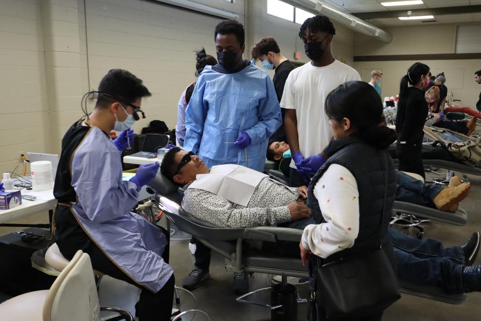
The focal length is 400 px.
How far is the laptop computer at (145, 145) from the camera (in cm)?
370.9
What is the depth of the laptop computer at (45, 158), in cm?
252.0
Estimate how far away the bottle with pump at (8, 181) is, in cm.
225.3
